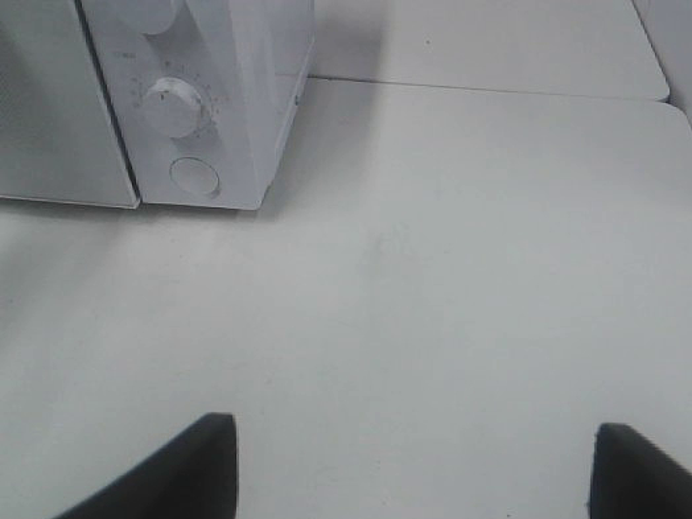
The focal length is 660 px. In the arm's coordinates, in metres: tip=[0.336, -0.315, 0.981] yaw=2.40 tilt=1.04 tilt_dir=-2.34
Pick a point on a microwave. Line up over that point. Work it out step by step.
Microwave: at (136, 102)
Going straight down, the gripper lands: below the image
Gap right in the image: about -0.182 m
Gap up in the image: about 0.339 m
Image right, in the arm's axes = (cos(yaw), sin(yaw)) = (cos(2.40), sin(2.40)) = (-0.737, 0.675)
Image up, in the arm's axes = (-sin(yaw), cos(yaw)) = (-0.675, -0.737)
Move = gap right * image right + gap up * image up = -0.182 * (-0.737, 0.675) + 0.339 * (-0.675, -0.737) = (-0.095, -0.373) m
Goal = tip + move = (0.336, -0.315) + (-0.095, -0.373) = (0.241, -0.688) m
Distance to move = sqrt((-0.095)^2 + (-0.373)^2) = 0.385 m
Lined up already (within 0.02 m)? 0.385 >= 0.02, so no
